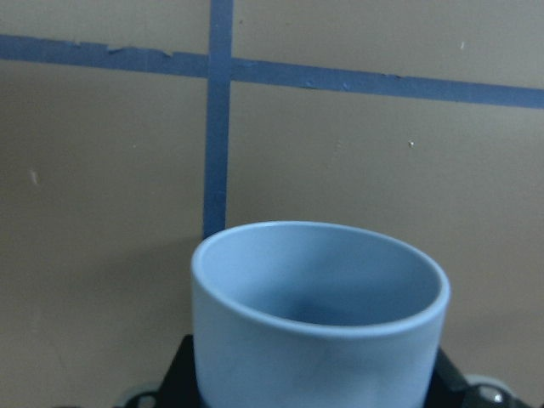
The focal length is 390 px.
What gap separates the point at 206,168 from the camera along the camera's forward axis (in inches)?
6.85

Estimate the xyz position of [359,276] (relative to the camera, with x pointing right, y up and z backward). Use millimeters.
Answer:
(38, -32, -174)

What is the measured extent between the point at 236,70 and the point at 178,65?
0.025m

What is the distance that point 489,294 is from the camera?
0.205 metres

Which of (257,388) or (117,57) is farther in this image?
(117,57)

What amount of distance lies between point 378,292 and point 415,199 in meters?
0.051

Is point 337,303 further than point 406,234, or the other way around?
point 406,234

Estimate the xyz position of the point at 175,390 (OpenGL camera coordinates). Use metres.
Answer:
(-0.028, -0.053, -0.113)

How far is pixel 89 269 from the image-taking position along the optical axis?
16.8cm

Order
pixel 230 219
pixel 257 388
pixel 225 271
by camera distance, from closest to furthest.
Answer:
pixel 257 388, pixel 225 271, pixel 230 219

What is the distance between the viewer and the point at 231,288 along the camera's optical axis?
0.500 feet

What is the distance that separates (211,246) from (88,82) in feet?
0.278

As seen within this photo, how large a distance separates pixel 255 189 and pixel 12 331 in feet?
0.388

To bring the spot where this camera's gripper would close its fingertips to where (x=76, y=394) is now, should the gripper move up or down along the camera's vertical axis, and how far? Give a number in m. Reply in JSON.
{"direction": "down", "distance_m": 0.024}

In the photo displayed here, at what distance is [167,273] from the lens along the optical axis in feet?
0.571

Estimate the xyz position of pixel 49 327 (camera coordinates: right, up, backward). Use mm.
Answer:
(-94, -52, -166)

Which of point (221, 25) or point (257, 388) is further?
point (221, 25)

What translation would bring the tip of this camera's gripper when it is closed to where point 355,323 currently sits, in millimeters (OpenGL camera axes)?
(24, 6, -13)

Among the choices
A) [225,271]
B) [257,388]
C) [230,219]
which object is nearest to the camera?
[257,388]

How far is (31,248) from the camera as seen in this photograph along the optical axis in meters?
0.163

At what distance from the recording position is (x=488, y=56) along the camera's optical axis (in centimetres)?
19.6

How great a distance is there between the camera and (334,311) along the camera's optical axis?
173mm

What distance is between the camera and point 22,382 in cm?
16.6

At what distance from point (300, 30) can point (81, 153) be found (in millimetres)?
109

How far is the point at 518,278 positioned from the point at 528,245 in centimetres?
1.8

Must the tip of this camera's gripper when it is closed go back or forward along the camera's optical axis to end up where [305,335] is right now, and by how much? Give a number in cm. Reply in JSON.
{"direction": "back", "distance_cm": 4.7}

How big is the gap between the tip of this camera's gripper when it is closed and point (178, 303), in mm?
58
